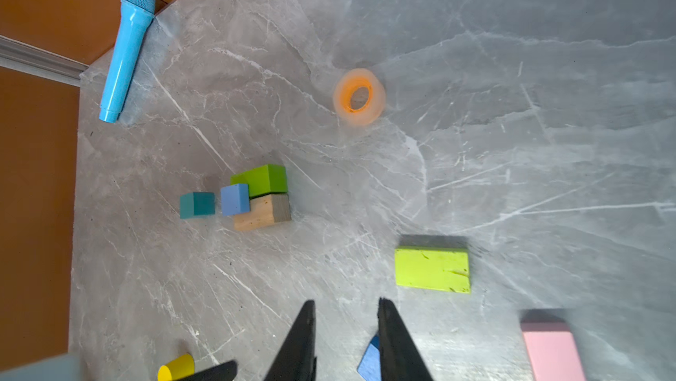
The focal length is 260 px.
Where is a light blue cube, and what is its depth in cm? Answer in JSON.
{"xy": [234, 199], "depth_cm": 29.0}
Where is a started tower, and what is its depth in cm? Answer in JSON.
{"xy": [265, 188], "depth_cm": 29.1}
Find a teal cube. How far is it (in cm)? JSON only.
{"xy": [197, 204], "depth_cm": 34.7}
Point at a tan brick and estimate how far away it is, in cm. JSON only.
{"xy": [260, 213], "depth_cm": 29.1}
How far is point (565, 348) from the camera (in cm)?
17.8
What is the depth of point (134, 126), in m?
0.487
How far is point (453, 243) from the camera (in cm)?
23.0
